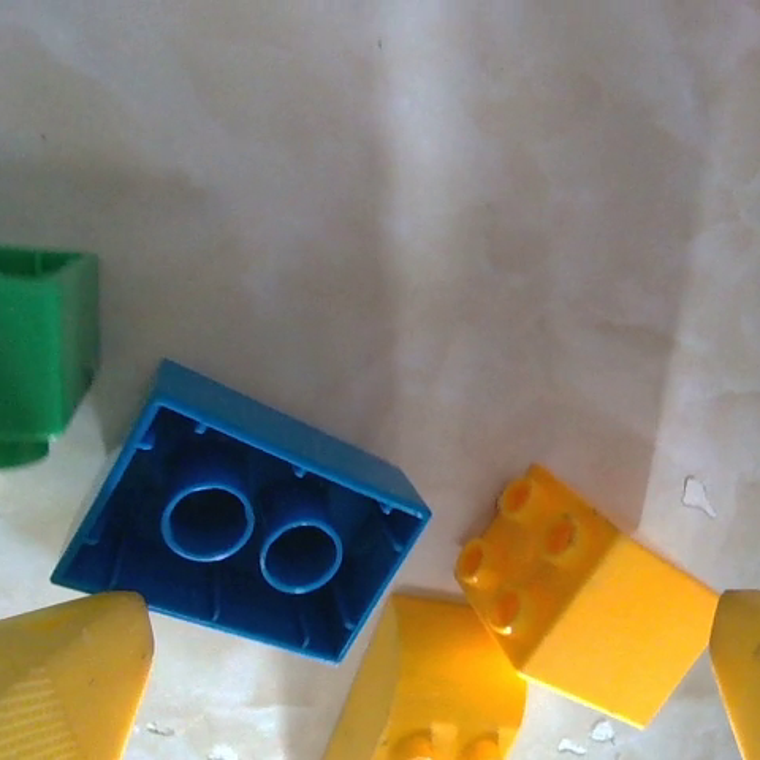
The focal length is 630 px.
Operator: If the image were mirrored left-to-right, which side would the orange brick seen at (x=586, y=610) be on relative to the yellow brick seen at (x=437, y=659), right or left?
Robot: Left
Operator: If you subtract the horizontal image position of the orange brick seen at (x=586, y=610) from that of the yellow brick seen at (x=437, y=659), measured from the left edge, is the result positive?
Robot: No
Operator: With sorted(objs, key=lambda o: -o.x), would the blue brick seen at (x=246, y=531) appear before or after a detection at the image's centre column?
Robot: After
